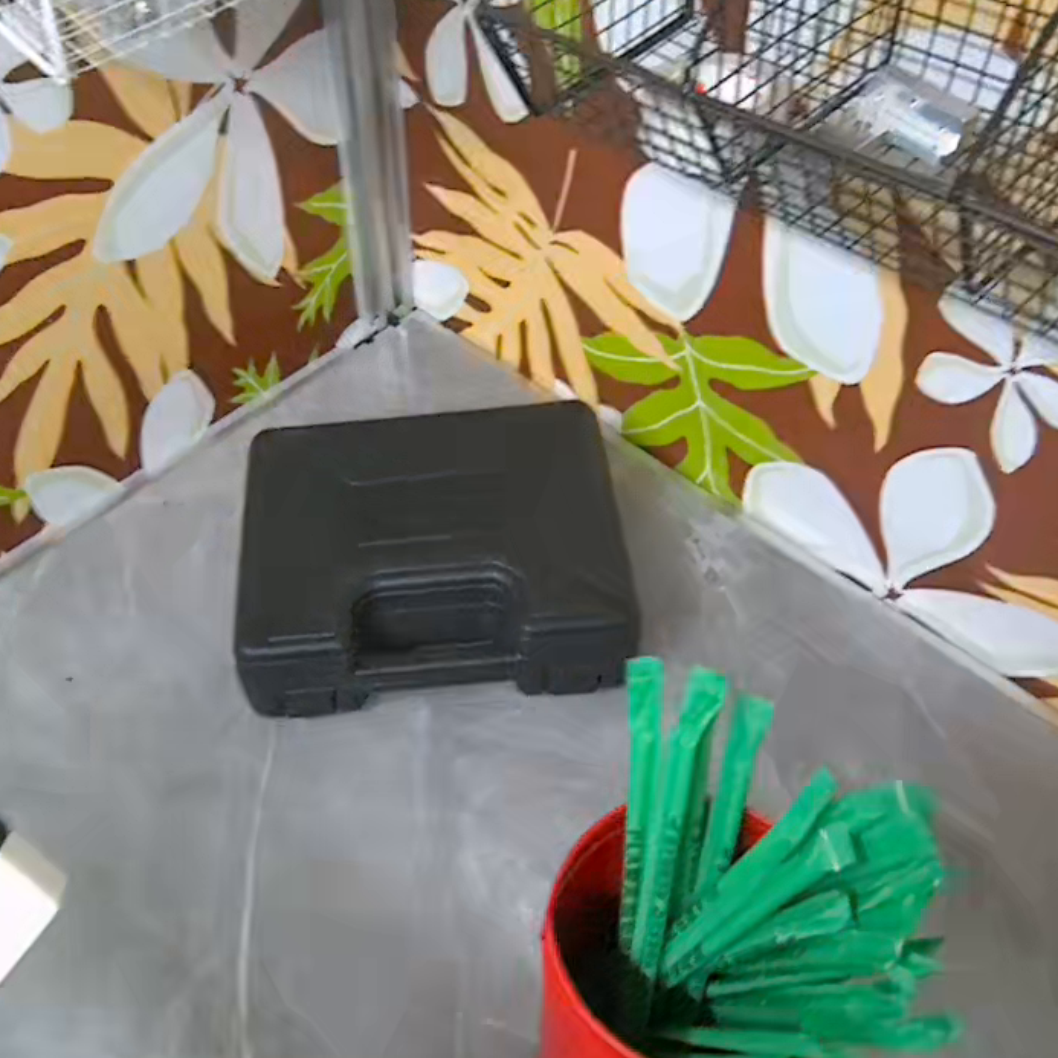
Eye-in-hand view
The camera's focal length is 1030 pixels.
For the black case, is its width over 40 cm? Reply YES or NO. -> NO
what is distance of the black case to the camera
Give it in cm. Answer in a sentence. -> The black case sits 60.2 cm from the camera.
